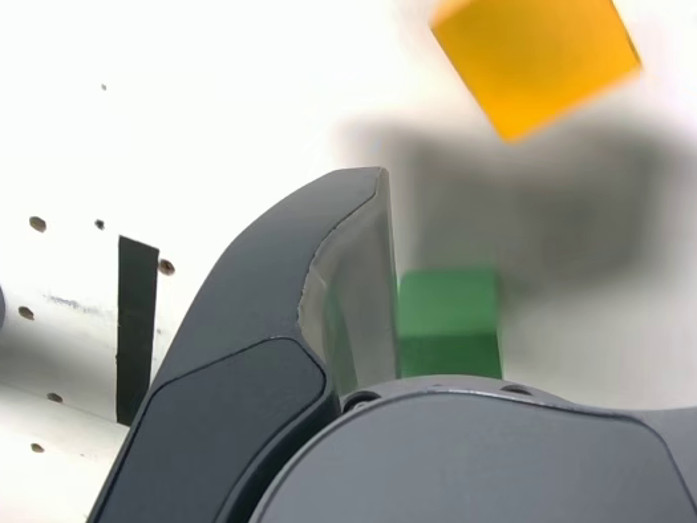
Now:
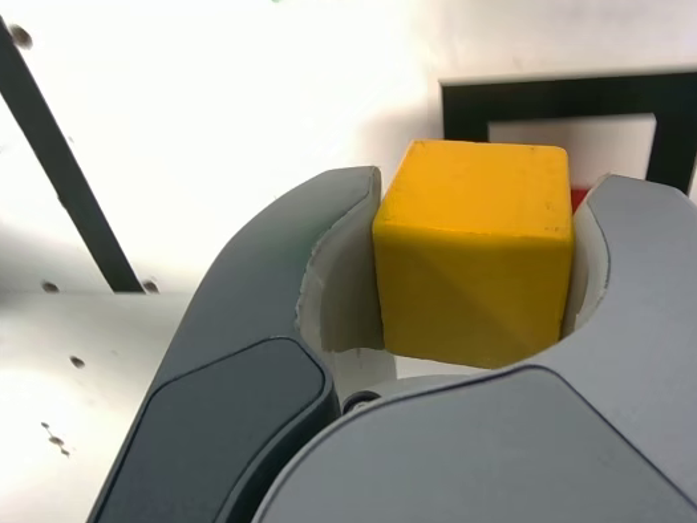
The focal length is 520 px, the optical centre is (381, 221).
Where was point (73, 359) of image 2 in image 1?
[35, 445]
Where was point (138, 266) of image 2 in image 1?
hidden
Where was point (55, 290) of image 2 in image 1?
[58, 400]
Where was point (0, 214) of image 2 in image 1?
[48, 342]
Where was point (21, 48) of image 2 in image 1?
[158, 272]
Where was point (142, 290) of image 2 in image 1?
hidden
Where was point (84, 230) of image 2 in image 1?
[122, 380]
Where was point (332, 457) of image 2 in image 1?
on the gripper
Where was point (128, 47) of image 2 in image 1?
hidden
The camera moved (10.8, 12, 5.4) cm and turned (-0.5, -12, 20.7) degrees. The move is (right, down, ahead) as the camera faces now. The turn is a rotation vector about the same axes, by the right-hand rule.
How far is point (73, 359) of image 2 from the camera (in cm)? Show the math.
Same point in image 1: (35, 445)
Lens distortion: small
Corrected for the turn = (35, 445) rotated by (0.5, 12, -20.7) degrees = (261, 499)
Shift in x = 261 - 73 = 188 px
Pixels from centre = 261 - 381 = -120 px
Depth = (focal length * move right - pixels from centre * move ahead) / shift = (520 * 10.8 - (-120) * 5.4) / 188 = (5616 - (-648)) / 188 = 6264 / 188 = 33.3 cm
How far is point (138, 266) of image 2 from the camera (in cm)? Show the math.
Same point in image 1: hidden, so can't triangulate
Depth by eye ~ 27.5 cm
